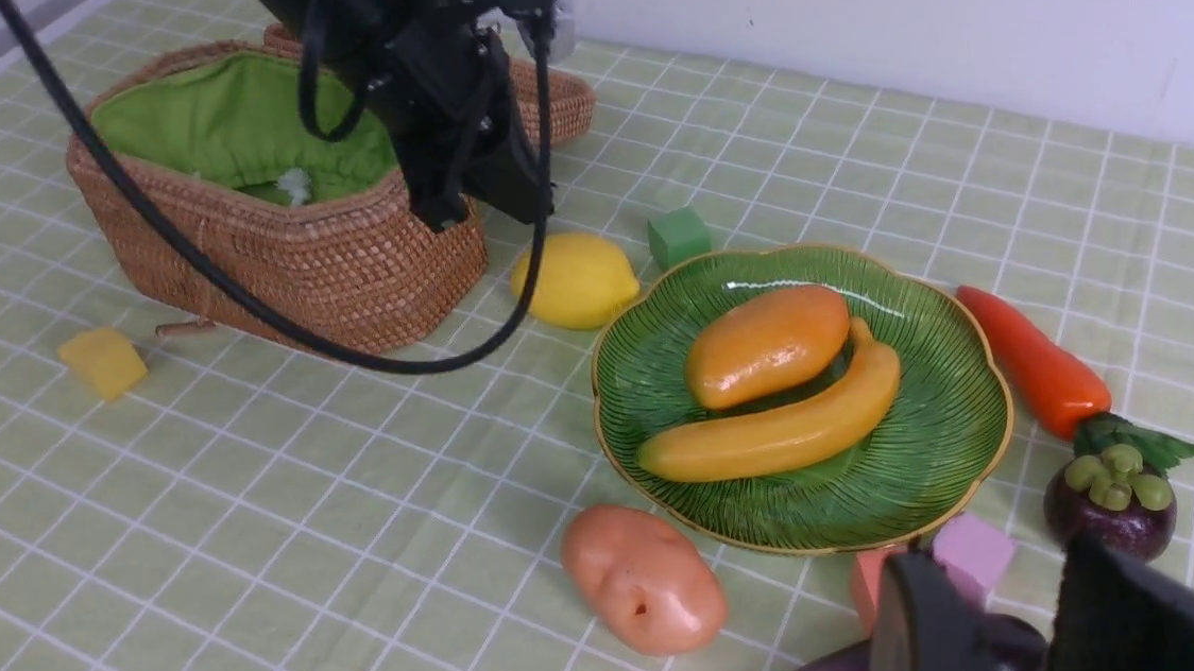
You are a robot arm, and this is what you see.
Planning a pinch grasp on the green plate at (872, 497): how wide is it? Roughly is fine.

about 25 centimeters

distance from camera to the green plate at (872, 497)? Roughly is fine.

about 57 centimeters

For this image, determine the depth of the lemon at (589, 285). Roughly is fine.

about 65 centimeters

